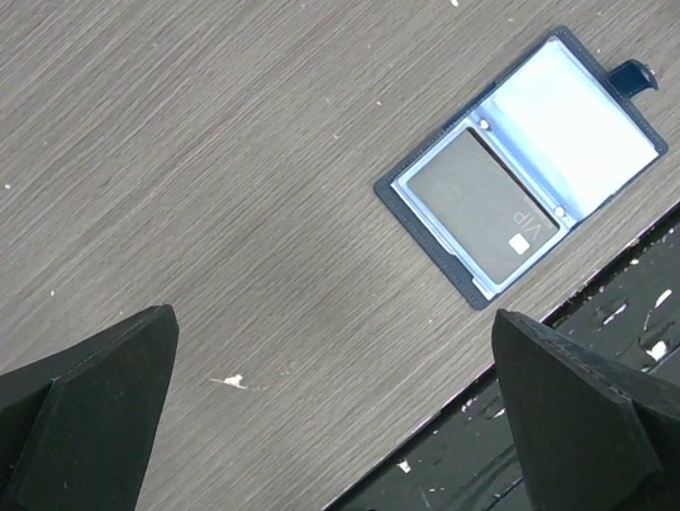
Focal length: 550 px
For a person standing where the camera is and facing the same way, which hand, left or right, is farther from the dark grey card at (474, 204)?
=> left
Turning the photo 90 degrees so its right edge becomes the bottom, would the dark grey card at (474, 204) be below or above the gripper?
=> below
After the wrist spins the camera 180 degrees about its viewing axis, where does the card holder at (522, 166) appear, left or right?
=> left
